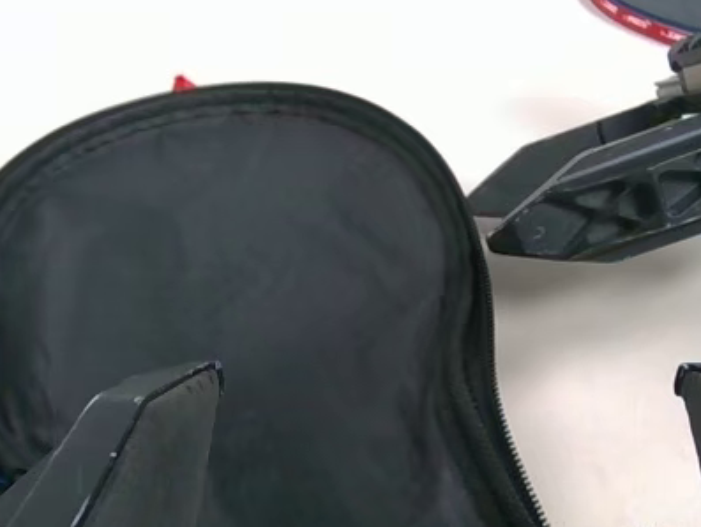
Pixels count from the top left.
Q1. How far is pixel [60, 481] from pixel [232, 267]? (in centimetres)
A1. 17.1 centimetres

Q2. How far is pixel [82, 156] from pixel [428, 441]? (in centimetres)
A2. 16.5 centimetres

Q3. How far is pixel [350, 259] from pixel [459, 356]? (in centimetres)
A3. 5.6 centimetres

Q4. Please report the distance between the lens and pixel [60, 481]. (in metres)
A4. 0.066 metres

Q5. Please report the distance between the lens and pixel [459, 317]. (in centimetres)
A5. 21.7 centimetres

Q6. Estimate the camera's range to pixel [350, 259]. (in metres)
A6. 0.242 metres

